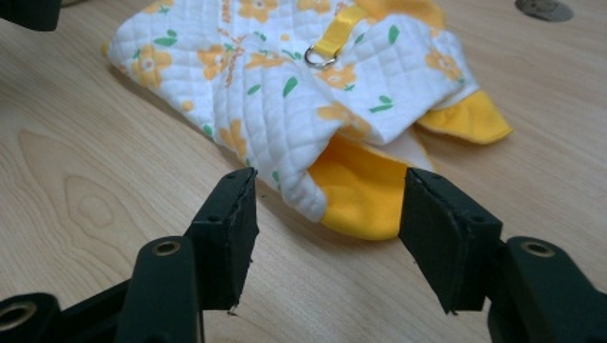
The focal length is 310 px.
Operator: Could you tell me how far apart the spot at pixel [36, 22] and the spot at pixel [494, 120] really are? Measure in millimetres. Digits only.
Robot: 267
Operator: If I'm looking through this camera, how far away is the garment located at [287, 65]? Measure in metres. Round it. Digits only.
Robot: 0.16
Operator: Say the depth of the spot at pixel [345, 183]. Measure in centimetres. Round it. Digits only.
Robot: 16
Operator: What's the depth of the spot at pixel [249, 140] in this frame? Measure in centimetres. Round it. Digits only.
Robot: 15
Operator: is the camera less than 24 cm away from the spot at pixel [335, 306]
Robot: Yes.
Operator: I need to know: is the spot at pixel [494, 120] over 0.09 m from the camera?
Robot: Yes.
